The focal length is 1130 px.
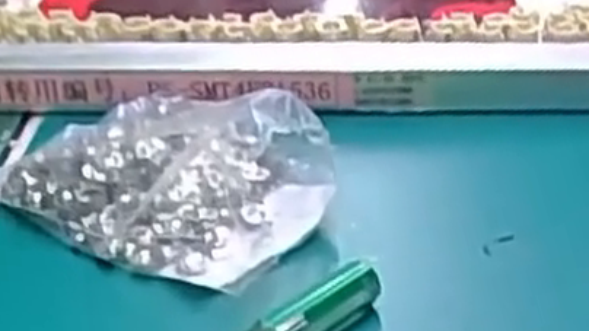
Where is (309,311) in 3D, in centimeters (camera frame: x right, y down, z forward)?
(0.5, 4.2, 32.7)

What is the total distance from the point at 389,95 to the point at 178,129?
92mm

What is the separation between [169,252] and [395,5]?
25.9cm

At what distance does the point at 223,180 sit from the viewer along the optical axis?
40.0cm

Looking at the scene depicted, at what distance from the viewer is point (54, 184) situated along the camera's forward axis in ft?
1.293

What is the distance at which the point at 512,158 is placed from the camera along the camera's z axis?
0.472m

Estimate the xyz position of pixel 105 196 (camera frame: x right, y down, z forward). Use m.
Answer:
(-0.064, 0.010, 0.393)

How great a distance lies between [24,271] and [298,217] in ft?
0.299

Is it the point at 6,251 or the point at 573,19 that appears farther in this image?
the point at 573,19

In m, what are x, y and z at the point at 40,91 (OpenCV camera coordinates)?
(-0.102, -0.030, 0.470)

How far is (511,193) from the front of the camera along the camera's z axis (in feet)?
1.559

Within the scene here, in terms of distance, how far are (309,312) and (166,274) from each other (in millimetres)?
59

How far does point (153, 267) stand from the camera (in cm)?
36.9

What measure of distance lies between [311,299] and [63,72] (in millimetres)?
184

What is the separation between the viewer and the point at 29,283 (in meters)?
0.371

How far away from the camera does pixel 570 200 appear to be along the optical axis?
0.475 m

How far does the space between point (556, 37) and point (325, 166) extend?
0.150 meters

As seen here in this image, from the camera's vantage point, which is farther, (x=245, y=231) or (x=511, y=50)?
(x=511, y=50)

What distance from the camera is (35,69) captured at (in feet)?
1.534

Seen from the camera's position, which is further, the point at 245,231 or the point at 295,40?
the point at 295,40

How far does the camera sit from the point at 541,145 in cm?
47.0
